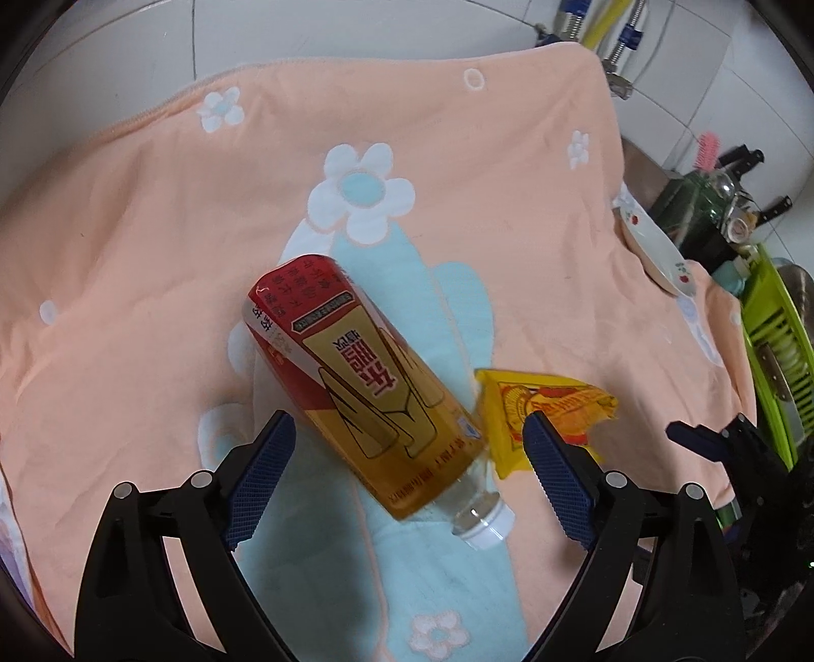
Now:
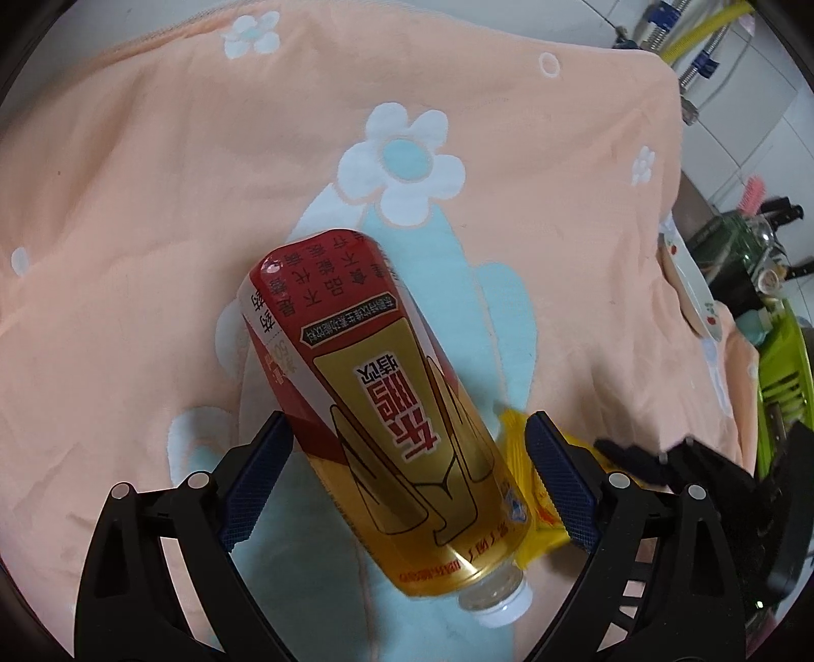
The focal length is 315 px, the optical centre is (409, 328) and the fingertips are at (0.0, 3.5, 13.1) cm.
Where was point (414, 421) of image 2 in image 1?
[376, 370]
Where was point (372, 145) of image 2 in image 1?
[332, 182]
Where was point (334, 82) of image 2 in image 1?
[293, 137]
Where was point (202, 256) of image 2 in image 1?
[210, 289]
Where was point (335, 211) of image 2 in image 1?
[310, 240]
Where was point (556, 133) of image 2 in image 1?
[490, 139]
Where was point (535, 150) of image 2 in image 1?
[473, 158]
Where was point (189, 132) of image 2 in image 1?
[186, 193]
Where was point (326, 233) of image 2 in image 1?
[298, 259]
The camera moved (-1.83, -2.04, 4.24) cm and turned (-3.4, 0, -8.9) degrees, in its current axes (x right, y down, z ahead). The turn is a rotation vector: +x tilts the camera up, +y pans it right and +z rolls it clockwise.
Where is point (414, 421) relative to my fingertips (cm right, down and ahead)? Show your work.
Match in image 1: (376, 370)
Lens distortion: small
Without the rotation = (376, 370) rotated by (3.4, 0, 8.9) degrees = (372, 346)
Parallax in y = 346 - 421 = -75 px
Pixels from centre = 346 - 328 = 18 px
Depth = (focal length · move down - pixels from centre · move ahead) / parallax = (315 · (-2.04) - 18 · 4.24) / (-75) = (-642.6 - 76.32) / (-75) = -718.92 / (-75) = 9.6 cm
Right of the camera = (x - centre x) · depth / focal length = (414 - 409) · 9.6 / 315 = 0.2 cm
Down from the camera = (y - centre y) · depth / focal length = (421 - 328) · 9.6 / 315 = 2.8 cm
Offset = (right, down, depth) - fingertips = (0.2, 2.8, 9.6) - (0.0, 3.5, 13.1) = (0.2, -0.7, -3.5) cm
Between the fingers? maybe
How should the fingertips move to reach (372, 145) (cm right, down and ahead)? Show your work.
Match in image 1: (332, 182)
Lens distortion: too large to triangulate
Depth by eye ≈ 18.7 cm
Right of the camera ≈ -2.5 cm
Down from the camera ≈ -12.5 cm
Offset = (right, down, depth) - fingertips = (-2.5, -12.5, 18.7) - (0.0, 3.5, 13.1) = (-2.5, -16.0, 5.6) cm
Between the fingers? no
